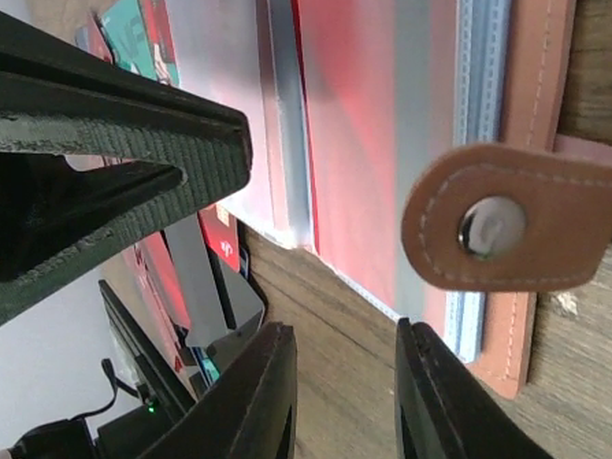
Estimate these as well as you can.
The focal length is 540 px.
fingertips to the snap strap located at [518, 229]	right by 0.02 metres / up by 0.03 metres / back by 0.01 metres
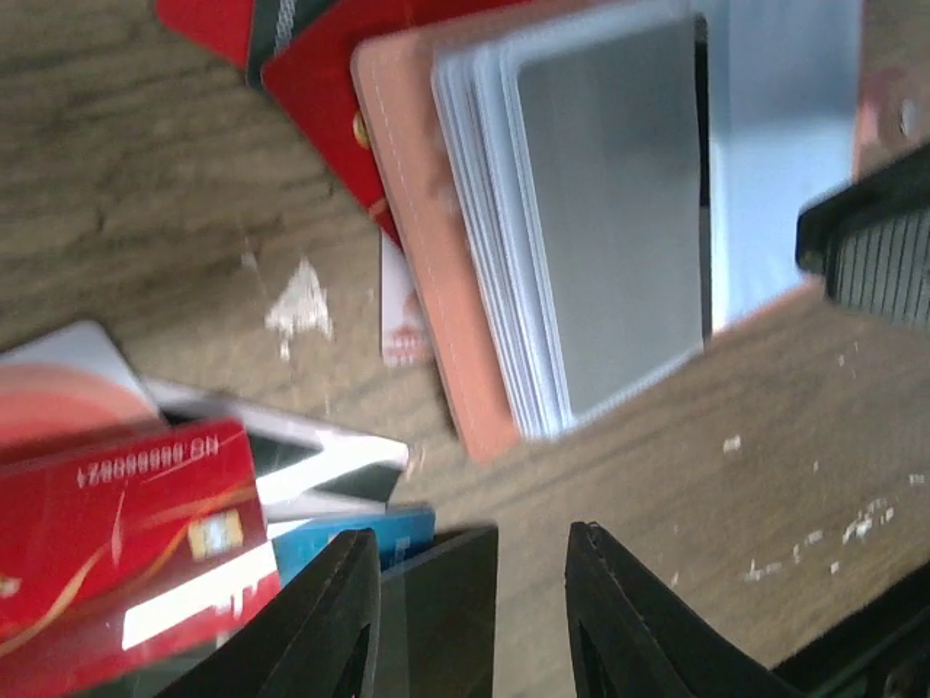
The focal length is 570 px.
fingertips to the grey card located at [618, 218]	right by 0.03 metres / up by 0.04 metres / forward by 0.06 metres
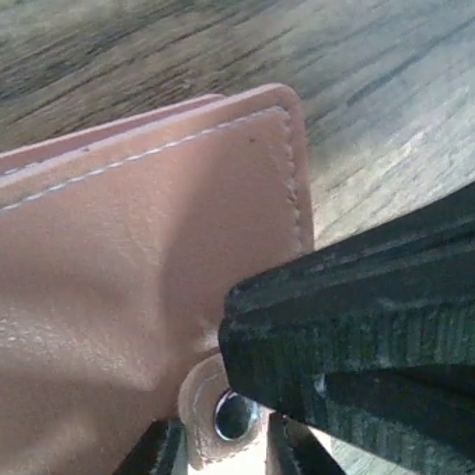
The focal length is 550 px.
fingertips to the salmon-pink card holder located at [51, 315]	left by 0.02 metres / up by 0.03 metres / back by 0.01 metres
